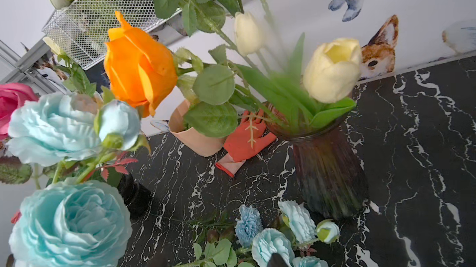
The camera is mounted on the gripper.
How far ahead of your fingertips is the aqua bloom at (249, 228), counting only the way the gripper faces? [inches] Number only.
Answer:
8.7
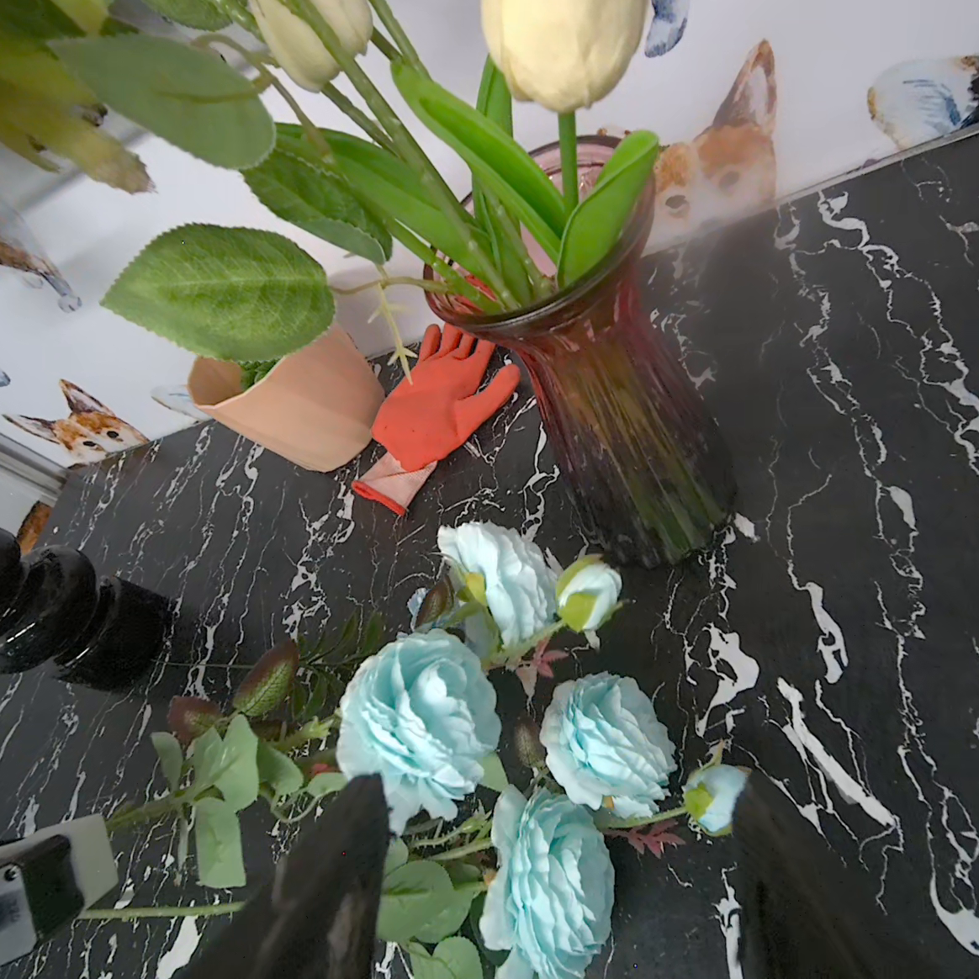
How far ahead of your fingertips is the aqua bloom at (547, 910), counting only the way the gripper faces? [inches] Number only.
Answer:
3.0
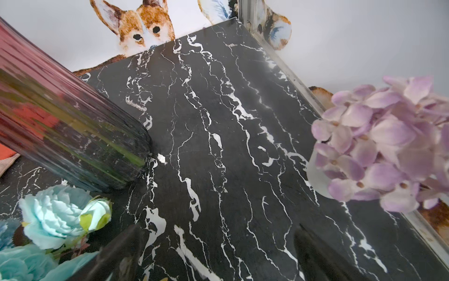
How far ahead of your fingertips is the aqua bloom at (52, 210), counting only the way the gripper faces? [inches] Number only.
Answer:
1.8
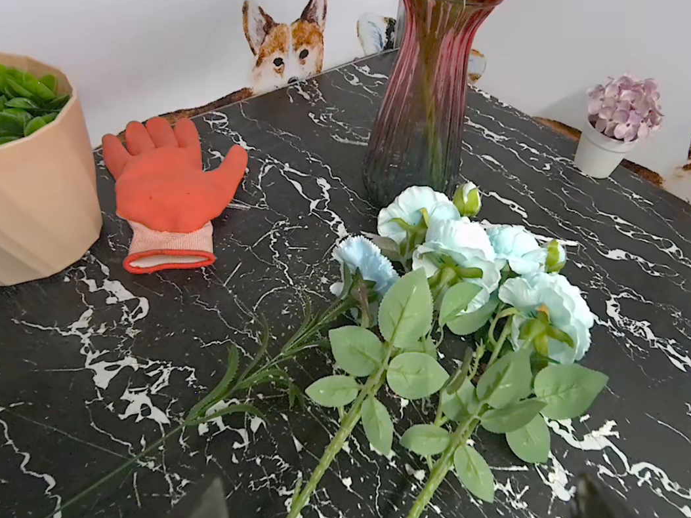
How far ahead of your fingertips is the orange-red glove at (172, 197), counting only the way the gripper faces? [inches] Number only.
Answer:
12.4
